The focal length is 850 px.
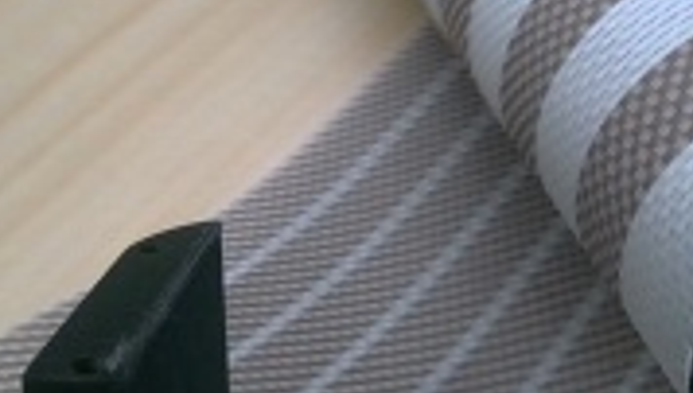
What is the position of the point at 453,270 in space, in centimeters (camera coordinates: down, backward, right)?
(1.4, -15.5, 2.0)

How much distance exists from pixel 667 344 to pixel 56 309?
11.5 cm

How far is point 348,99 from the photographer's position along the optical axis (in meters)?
0.18

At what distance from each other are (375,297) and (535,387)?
0.108ft

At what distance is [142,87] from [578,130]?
10.6 cm

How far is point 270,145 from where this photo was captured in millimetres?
179

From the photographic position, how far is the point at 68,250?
0.17m

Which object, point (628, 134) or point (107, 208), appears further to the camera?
point (107, 208)

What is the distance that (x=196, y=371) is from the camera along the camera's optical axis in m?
0.09

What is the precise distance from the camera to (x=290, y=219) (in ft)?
0.55

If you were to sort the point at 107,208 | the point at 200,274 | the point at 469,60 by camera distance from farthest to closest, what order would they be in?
the point at 107,208, the point at 469,60, the point at 200,274

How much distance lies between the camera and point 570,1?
0.13m

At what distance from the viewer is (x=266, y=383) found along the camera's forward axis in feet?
0.48

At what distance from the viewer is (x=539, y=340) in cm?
14.5

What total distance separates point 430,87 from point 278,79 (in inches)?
1.34

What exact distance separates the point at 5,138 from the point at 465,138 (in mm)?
101

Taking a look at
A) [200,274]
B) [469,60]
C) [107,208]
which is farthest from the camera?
[107,208]

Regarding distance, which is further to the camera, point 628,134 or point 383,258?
point 383,258

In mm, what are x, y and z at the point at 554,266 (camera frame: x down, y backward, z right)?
(13, -152, 38)

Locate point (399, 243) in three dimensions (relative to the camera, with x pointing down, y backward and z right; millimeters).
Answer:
(9, -160, 10)

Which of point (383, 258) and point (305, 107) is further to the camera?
point (305, 107)

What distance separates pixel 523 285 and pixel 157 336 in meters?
0.09

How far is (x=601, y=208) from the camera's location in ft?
0.34
